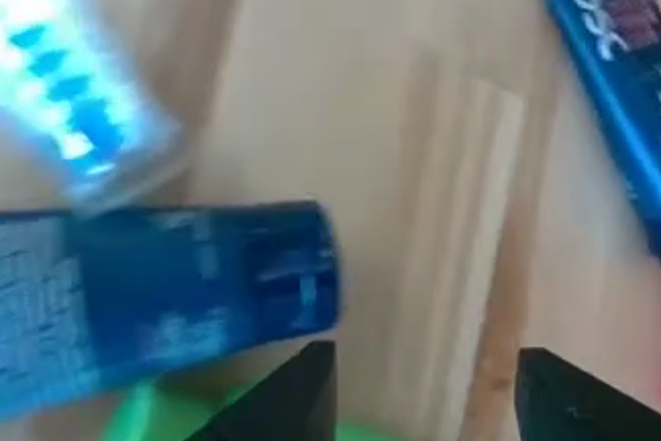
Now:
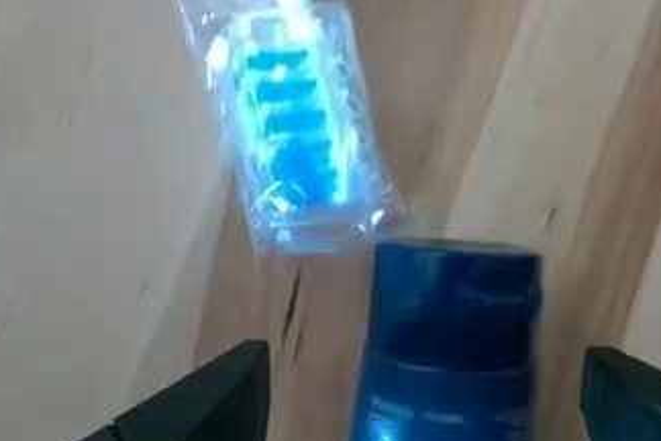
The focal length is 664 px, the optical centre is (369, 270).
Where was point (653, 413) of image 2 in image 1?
on the gripper
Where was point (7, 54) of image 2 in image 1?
out of view
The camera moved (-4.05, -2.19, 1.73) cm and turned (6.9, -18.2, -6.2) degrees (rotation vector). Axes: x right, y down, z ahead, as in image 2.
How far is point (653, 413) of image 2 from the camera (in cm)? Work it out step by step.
Same point in image 1: it moves with the camera, so can't triangulate
Estimated depth ≈ 8.4 cm
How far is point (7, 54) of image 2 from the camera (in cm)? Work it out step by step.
Same point in image 1: out of view, so can't triangulate
Estimated depth ≈ 11.4 cm
